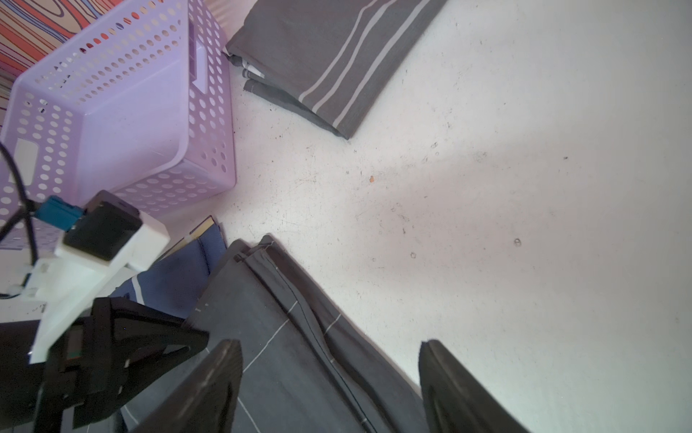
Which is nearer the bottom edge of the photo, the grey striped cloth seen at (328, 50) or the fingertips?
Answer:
The fingertips.
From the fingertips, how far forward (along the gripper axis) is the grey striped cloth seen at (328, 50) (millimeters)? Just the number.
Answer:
260
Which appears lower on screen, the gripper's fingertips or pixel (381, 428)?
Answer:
Pixel (381, 428).
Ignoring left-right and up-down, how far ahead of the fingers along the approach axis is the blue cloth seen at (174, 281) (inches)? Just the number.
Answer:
6.2
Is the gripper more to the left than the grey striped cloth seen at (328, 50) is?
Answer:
No.
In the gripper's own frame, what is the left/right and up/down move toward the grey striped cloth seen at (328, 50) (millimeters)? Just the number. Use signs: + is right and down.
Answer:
-11, -122
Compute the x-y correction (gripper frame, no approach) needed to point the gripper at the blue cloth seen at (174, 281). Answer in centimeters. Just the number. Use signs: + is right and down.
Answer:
-19.0, 10.2
